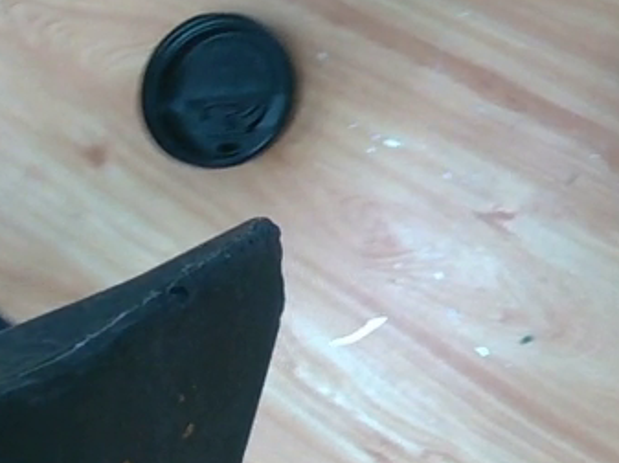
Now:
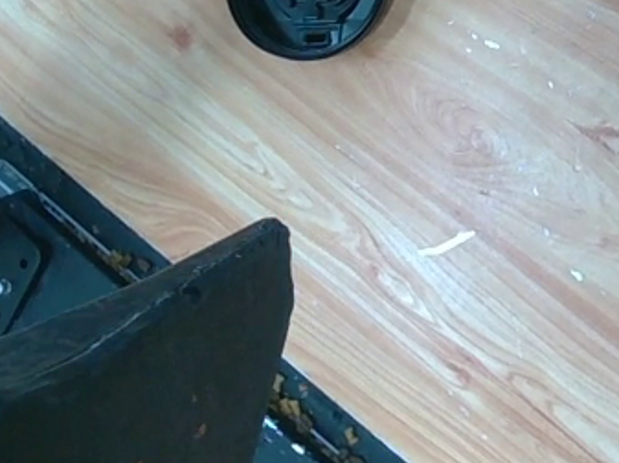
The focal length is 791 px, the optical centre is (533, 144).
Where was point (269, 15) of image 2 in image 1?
[182, 129]
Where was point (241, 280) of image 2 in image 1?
on the gripper
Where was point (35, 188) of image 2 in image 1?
out of view
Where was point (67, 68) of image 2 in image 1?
out of view
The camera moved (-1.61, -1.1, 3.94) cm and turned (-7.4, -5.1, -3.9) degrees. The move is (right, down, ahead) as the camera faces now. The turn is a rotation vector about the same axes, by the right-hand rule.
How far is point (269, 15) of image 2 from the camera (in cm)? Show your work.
Match in image 1: (182, 129)
Lens distortion: small
Without the rotation = (182, 129) rotated by (7.4, 5.1, 3.9) degrees = (265, 7)
Disparity in y = 7 - 15 = -8 px, too small to triangulate
Depth by eye ~ 43.3 cm
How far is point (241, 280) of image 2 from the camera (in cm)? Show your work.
Match in image 1: it moves with the camera, so can't triangulate
Depth by eye ~ 12.3 cm
